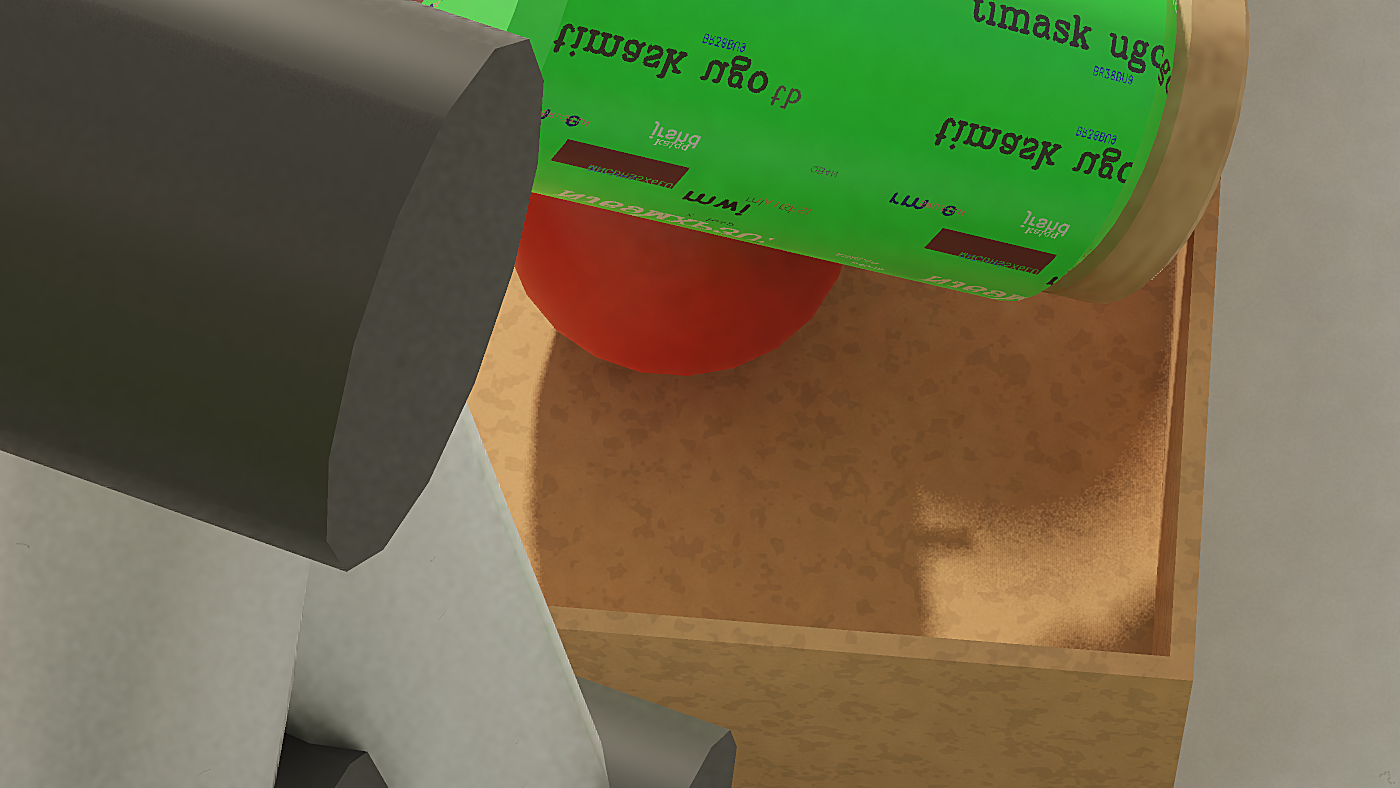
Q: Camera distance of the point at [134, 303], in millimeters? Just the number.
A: 458
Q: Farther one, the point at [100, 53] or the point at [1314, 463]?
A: point at [1314, 463]
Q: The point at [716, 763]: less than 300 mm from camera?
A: No.
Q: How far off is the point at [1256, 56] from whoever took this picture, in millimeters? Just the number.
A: 1016
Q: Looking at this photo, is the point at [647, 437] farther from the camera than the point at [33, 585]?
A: Yes.
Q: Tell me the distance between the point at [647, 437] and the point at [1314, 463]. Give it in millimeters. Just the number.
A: 129
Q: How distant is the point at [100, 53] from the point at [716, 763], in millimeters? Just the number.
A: 291
